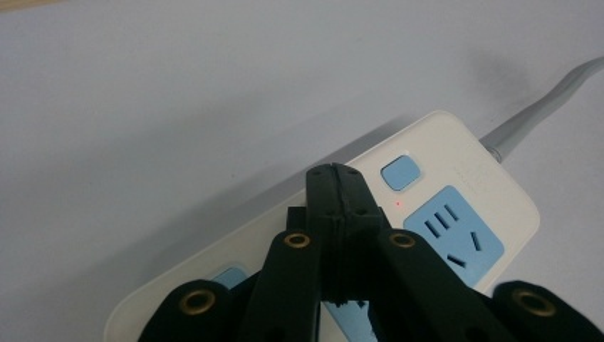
The estimated depth of the small blue button from the camera is 12.9 centimeters.
A gripper closing on the small blue button needs an opening of about 1.2 centimeters.
The tiny red light appears at a camera distance of 12.2 centimeters.
